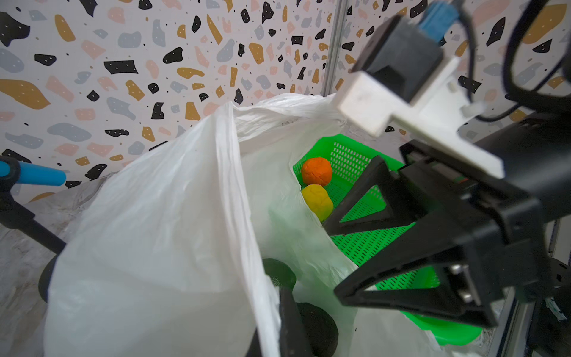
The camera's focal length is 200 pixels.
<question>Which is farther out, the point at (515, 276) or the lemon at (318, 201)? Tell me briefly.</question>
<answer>The lemon at (318, 201) sits farther back.</answer>
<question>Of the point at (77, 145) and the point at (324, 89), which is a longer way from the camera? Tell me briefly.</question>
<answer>That's the point at (324, 89).</answer>
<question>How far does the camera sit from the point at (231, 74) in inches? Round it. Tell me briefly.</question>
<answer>About 22 inches from the camera.</answer>
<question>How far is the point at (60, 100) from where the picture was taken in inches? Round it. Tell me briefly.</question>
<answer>Estimated at 15 inches.</answer>
